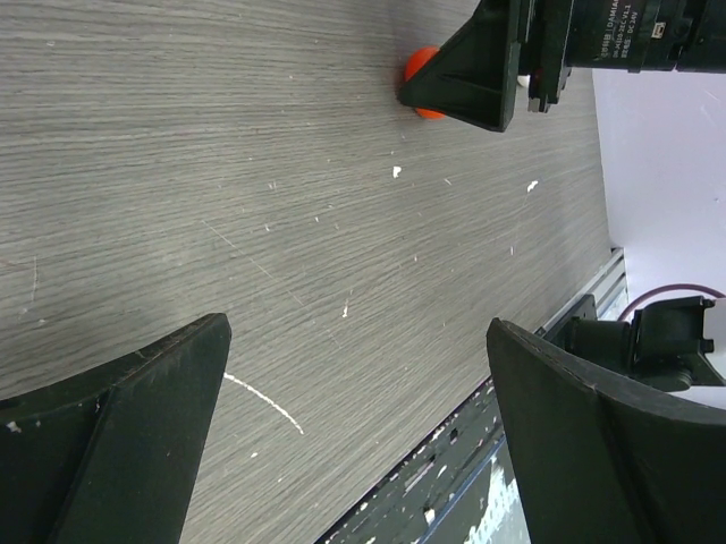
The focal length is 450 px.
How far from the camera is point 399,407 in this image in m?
0.30

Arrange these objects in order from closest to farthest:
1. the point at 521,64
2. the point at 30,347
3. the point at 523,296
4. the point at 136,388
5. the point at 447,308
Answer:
the point at 136,388, the point at 30,347, the point at 521,64, the point at 447,308, the point at 523,296

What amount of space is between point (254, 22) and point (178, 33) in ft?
0.15

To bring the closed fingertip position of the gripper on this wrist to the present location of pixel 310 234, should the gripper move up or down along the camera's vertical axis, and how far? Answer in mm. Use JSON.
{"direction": "up", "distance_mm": 39}

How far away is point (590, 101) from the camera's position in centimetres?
64.2

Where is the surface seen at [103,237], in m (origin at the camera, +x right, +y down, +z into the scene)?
(-0.101, -0.014, 0.171)

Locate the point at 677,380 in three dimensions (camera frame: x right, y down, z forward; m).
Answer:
(0.301, 0.102, 0.421)

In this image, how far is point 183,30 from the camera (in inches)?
7.74

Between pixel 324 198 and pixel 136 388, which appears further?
pixel 324 198

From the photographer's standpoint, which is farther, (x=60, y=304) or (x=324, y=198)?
(x=324, y=198)

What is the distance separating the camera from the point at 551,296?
0.51 metres

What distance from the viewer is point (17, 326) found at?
0.15 m

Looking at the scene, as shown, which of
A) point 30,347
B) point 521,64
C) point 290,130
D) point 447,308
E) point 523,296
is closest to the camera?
point 30,347

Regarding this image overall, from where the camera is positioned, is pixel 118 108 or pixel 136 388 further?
pixel 118 108

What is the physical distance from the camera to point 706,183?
641mm

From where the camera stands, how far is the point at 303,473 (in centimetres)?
24.1

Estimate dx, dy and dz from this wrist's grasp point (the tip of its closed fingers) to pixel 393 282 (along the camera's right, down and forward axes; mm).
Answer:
(22, -11, 151)

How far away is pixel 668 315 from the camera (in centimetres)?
44.4

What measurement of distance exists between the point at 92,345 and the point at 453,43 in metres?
0.24

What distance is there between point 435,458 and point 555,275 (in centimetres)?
28.9

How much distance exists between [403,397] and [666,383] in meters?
0.30

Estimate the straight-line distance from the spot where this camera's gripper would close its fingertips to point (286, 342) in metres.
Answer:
0.10

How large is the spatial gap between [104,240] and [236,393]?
0.09 metres

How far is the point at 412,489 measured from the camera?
1.014ft

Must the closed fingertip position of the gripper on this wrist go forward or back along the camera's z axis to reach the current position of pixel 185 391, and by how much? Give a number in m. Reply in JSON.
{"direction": "back", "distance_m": 0.037}

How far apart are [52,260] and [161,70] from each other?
0.09 m

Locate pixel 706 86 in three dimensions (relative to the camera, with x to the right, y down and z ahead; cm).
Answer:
(47.2, -25.7, 60.5)
